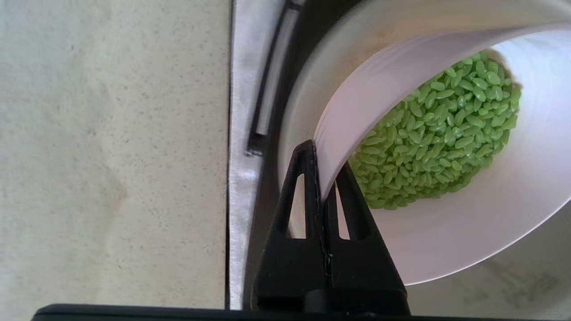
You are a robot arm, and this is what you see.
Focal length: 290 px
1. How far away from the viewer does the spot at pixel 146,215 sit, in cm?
35.6cm
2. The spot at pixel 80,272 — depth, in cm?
35.9cm
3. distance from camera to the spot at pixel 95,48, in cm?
33.4cm
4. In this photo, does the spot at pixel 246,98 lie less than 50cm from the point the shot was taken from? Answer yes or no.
yes
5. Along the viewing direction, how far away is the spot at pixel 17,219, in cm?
35.2cm
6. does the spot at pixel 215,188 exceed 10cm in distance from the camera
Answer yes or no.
yes
